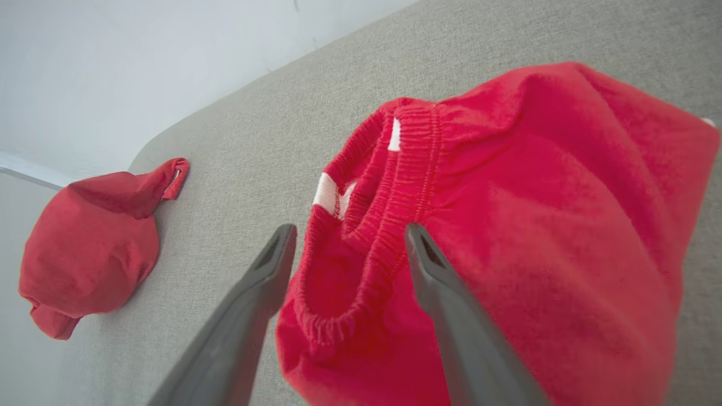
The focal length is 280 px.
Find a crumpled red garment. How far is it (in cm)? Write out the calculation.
Pixel: (89, 248)
Opposite edges: (54, 195), (149, 274)
Span in pixels = sqrt((149 - 54)^2 + (274 - 195)^2) = 124 px
Actual span ≈ 11.5 cm
Depth = focal length * actual span / span in pixels = 280 * 11.5 / 124 = 26.0 cm
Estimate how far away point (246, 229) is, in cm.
23.6
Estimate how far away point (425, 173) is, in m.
0.134
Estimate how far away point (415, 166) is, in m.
0.135
